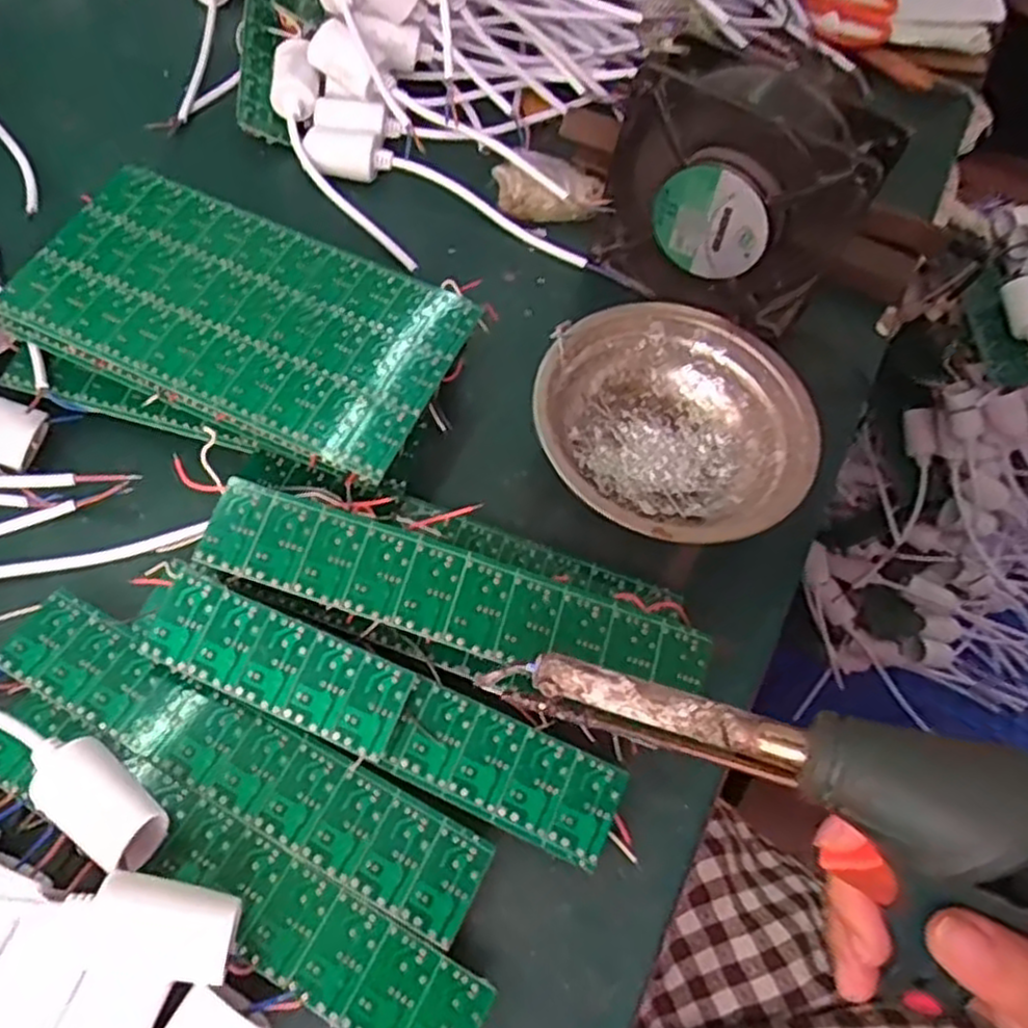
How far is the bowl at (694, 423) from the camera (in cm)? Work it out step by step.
Edge pixels: (532, 418), (819, 420)
Actual size ≈ 13.8 cm
Size in pixels = √((819 - 532)² + (420 - 418)²) = 287 px
Focal length ≈ 790 px
Distance = focal length × actual size / size in pixels = 790 × 13.8 / 287 = 38.0 cm
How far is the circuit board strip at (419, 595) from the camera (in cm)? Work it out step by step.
Edge pixels: (211, 517), (703, 683)
Actual size ≈ 20.4 cm
Size in pixels = √((703 - 211)² + (683 - 517)²) = 519 px
Distance = focal length × actual size / size in pixels = 790 × 20.4 / 519 = 31.1 cm
